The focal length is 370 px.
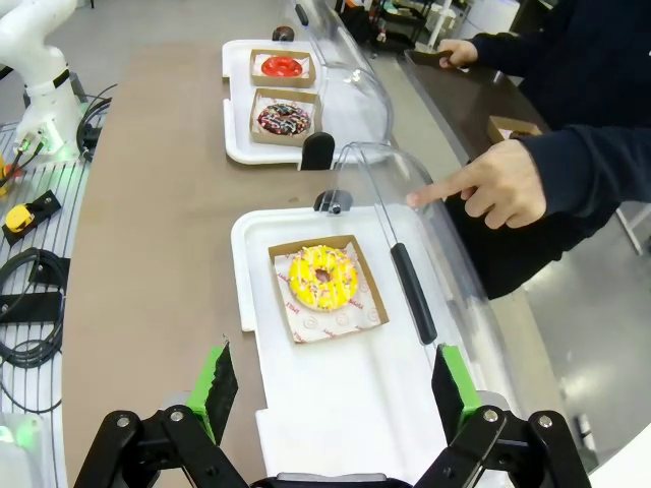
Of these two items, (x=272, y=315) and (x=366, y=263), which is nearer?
(x=272, y=315)

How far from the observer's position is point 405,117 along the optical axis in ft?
7.20

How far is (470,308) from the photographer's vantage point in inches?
12.95

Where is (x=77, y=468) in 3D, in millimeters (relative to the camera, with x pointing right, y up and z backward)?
(-300, -261, -316)

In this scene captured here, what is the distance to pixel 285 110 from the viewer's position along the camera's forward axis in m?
0.65

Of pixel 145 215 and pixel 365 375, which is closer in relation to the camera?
pixel 365 375

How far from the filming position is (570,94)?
482 mm

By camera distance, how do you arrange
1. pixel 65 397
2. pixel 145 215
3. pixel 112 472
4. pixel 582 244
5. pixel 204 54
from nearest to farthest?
1. pixel 112 472
2. pixel 65 397
3. pixel 145 215
4. pixel 204 54
5. pixel 582 244

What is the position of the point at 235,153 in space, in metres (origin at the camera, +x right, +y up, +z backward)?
(-0.151, 0.166, -0.586)

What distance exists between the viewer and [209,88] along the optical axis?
710mm

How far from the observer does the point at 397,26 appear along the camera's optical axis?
2.63 meters

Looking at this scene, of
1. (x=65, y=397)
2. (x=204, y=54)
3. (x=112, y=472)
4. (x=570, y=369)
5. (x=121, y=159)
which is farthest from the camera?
(x=570, y=369)

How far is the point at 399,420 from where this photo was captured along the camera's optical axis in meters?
0.43

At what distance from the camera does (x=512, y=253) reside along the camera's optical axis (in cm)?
59.6

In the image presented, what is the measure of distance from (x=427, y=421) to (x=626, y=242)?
9.374 ft

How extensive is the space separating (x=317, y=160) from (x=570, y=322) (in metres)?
1.81

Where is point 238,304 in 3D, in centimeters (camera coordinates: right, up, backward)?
(-11.7, -6.9, -47.9)

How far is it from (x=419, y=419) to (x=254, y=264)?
304mm

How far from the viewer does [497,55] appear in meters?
0.61

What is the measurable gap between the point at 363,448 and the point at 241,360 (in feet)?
0.61

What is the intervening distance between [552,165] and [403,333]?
0.974 ft

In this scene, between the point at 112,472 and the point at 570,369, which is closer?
the point at 112,472

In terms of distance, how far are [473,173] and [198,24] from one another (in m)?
2.92
